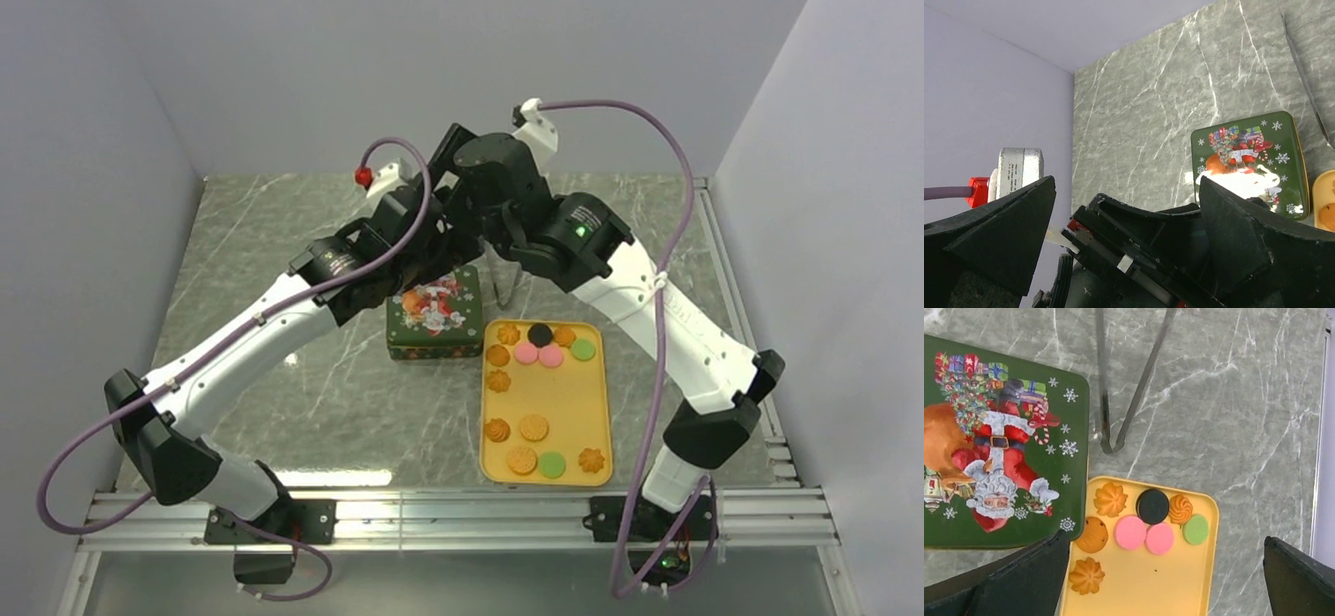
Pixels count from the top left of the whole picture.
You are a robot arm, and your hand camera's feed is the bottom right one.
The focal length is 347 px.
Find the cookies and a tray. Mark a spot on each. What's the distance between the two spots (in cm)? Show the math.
Cookies: at (1131, 531), depth ~ 44.4 cm
Tray: at (1163, 591), depth ~ 48.3 cm
Gap in the image plane ~ 9.6 cm
Depth gap = 48.3 - 44.4 = 3.9 cm
Distance = sqrt(gap in the image plane**2 + depth gap**2) = sqrt(9.6**2 + 3.9**2) = 10.4 cm
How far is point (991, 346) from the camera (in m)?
0.35
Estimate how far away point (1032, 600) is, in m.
0.11
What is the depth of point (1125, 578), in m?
0.45
